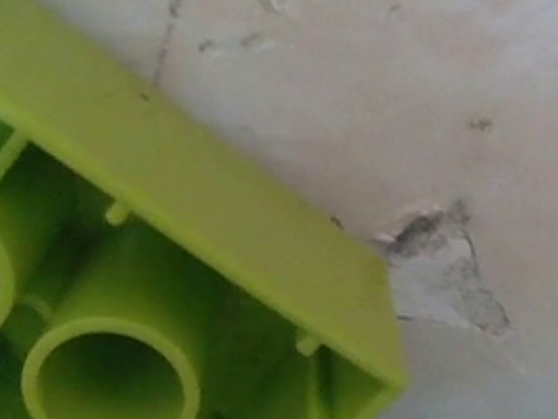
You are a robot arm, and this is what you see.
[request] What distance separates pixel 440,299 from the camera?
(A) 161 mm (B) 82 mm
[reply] (B) 82 mm
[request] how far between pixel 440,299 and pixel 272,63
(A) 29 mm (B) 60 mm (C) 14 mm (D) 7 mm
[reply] (A) 29 mm
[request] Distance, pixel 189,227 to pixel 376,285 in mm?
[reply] 22 mm
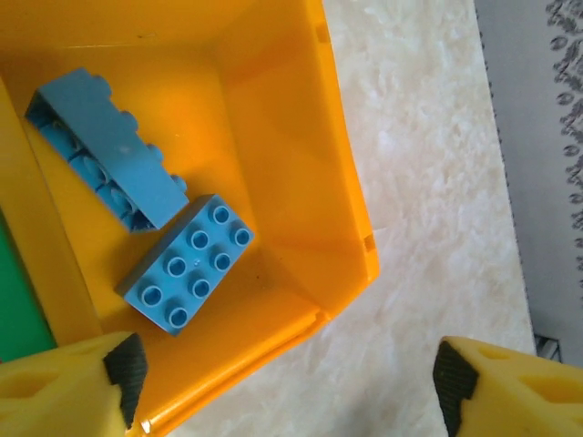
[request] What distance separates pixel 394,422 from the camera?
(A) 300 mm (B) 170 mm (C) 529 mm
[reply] (A) 300 mm
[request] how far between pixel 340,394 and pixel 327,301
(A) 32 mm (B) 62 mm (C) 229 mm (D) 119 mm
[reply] (D) 119 mm
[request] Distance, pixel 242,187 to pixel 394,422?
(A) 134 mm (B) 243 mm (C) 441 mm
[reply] (B) 243 mm
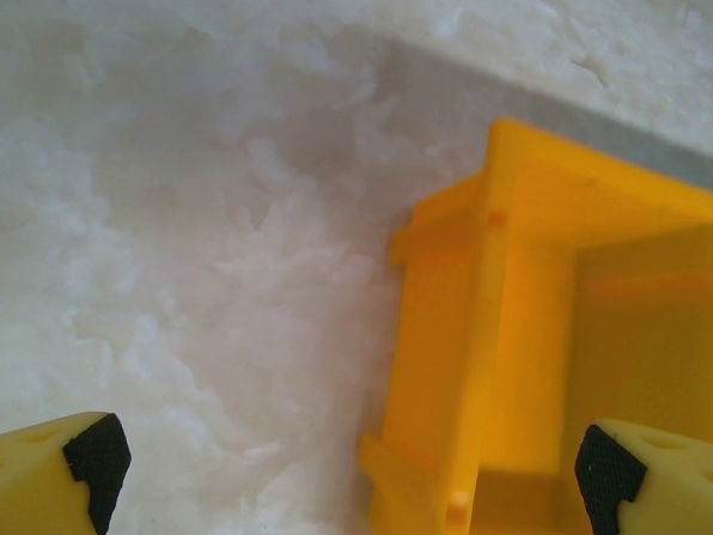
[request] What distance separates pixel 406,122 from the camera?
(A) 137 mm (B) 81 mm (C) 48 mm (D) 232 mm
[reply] (D) 232 mm
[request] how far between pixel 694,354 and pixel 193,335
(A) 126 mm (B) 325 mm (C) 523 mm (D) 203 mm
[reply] (D) 203 mm
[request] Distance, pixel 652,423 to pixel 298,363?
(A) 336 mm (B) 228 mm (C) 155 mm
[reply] (C) 155 mm
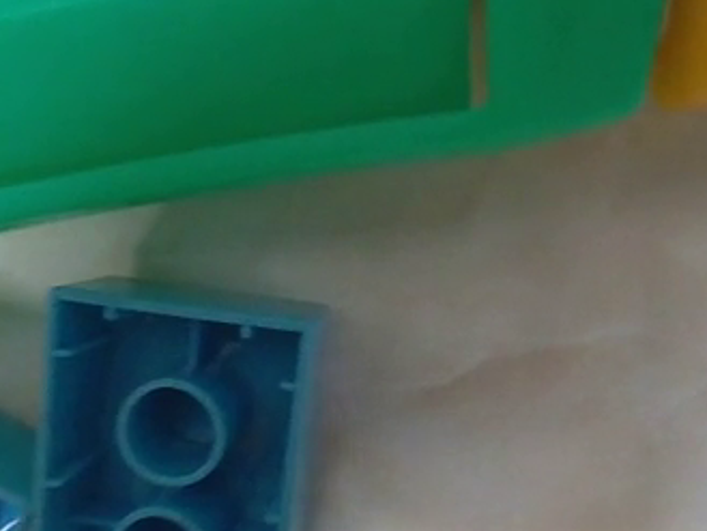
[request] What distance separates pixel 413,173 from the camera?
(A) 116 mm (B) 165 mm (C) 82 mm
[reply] (A) 116 mm
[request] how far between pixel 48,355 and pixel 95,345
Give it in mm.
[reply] 8 mm
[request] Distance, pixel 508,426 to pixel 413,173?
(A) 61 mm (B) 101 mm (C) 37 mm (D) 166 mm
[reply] (C) 37 mm
